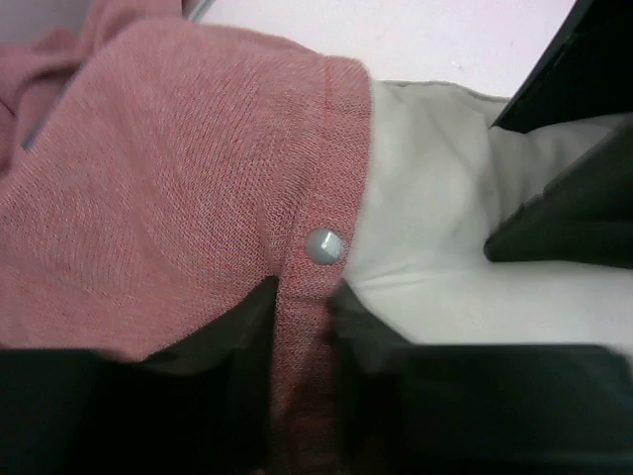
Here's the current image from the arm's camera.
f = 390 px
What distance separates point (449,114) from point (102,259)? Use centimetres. 16.0 centimetres
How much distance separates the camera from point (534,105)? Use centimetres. 16.0 centimetres
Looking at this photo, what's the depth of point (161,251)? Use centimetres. 14.8 centimetres
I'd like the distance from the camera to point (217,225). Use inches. 5.5 inches
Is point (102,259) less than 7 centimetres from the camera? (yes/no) No
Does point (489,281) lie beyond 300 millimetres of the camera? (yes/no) No
